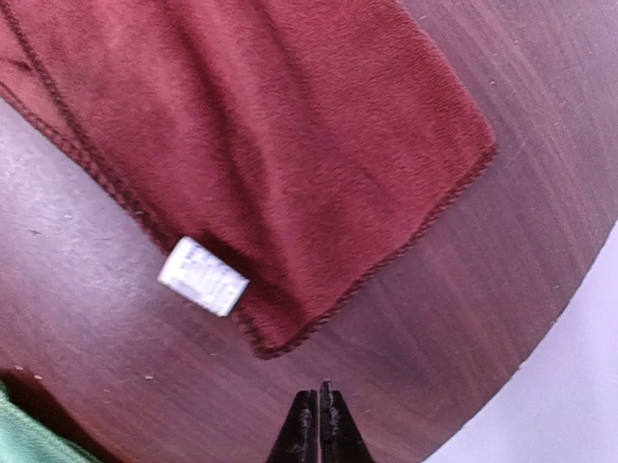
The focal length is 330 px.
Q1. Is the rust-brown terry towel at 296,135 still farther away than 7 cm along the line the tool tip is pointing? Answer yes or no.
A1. no

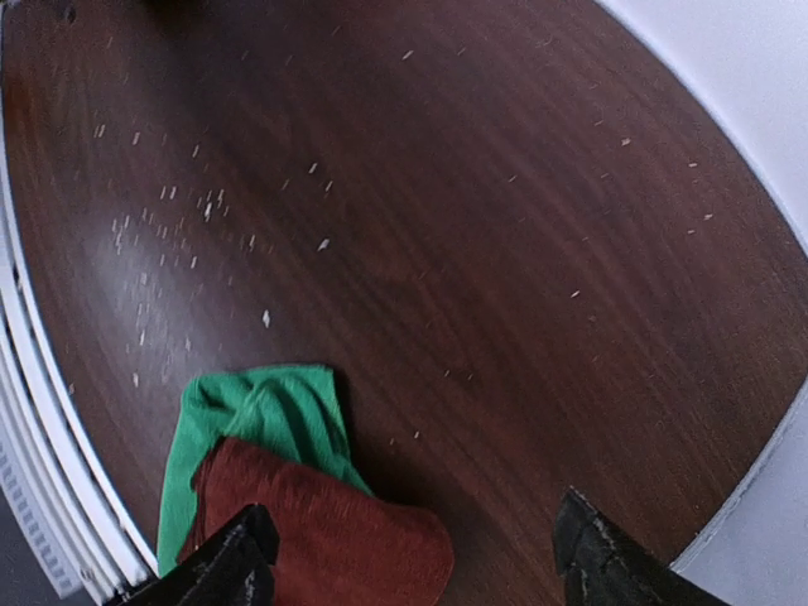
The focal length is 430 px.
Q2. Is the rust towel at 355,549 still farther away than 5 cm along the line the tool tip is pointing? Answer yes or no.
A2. yes

